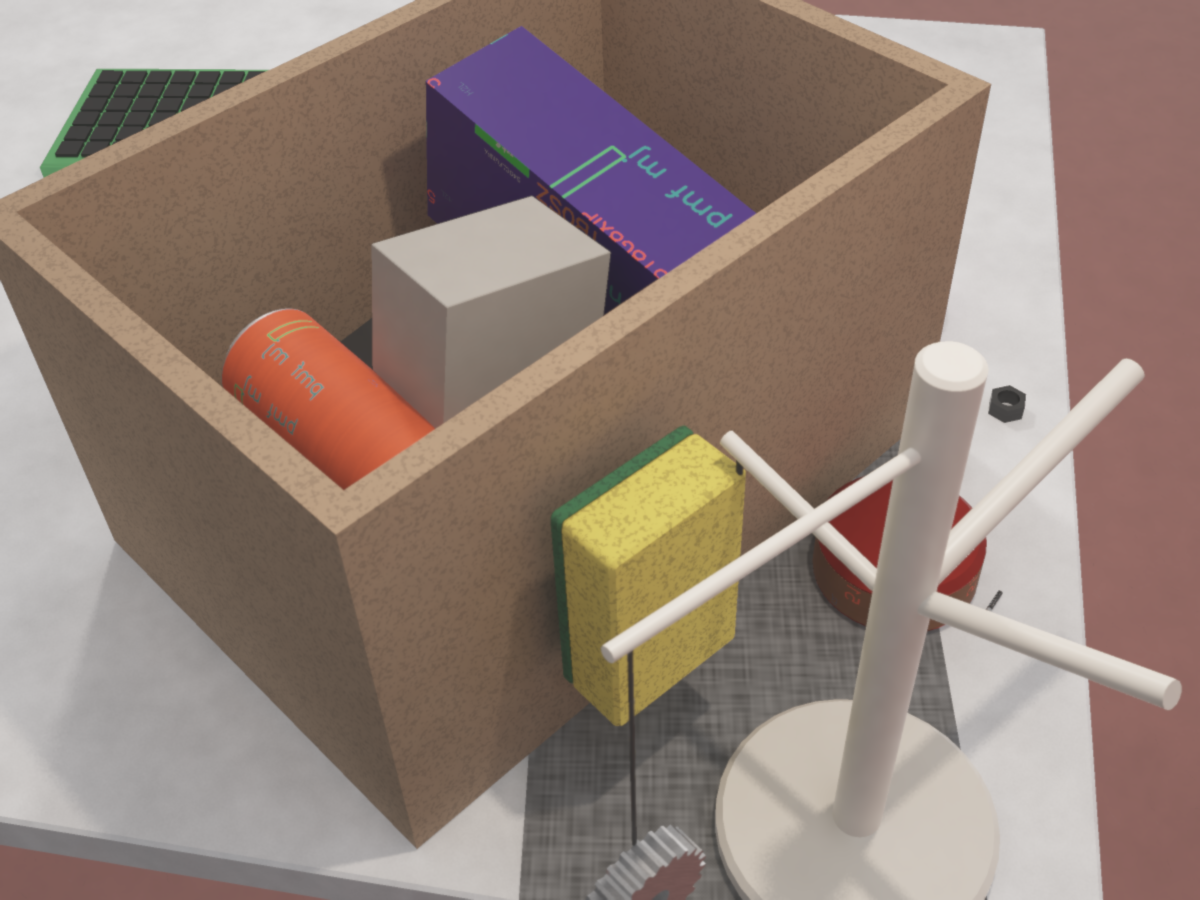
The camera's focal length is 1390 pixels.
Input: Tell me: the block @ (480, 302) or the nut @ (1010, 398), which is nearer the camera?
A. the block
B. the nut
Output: A. the block
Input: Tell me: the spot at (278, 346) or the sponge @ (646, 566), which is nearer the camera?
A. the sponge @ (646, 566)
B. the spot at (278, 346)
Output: A. the sponge @ (646, 566)
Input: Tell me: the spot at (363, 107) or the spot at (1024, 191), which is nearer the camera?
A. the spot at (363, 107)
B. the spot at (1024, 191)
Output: A. the spot at (363, 107)
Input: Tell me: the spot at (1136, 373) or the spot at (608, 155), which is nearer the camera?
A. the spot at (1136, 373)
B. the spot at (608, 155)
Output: A. the spot at (1136, 373)
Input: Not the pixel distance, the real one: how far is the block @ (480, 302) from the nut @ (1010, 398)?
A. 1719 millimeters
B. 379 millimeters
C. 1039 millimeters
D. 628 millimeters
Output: B. 379 millimeters
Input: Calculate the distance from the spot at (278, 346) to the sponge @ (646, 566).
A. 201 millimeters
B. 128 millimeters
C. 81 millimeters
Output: A. 201 millimeters
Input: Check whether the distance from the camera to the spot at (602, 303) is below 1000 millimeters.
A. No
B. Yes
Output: B. Yes
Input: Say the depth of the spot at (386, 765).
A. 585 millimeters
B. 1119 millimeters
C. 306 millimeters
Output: A. 585 millimeters
